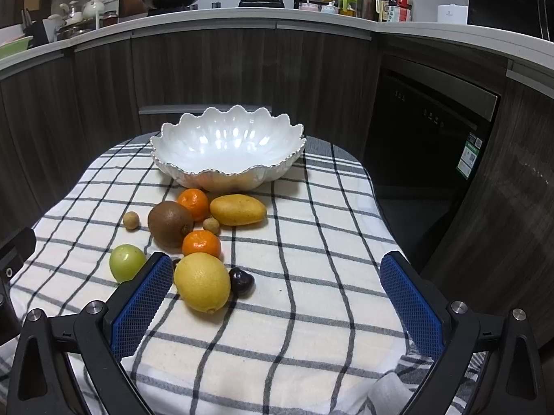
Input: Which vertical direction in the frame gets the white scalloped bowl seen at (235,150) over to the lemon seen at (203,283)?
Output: down
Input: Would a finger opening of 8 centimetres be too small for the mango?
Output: nope
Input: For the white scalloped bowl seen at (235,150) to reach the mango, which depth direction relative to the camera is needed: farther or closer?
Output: closer
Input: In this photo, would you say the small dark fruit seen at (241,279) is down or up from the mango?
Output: down
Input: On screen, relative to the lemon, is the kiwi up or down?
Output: up
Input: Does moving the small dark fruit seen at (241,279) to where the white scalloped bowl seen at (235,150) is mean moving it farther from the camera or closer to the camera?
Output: farther
